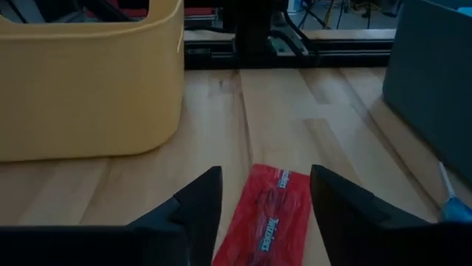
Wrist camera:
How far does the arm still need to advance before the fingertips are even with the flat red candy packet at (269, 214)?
About 55 millimetres
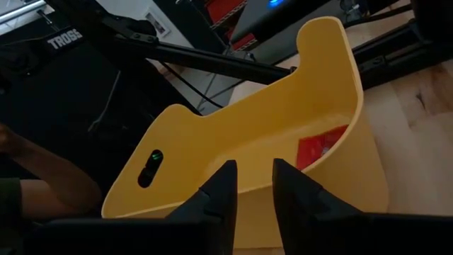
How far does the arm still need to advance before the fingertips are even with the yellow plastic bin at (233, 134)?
About 226 millimetres
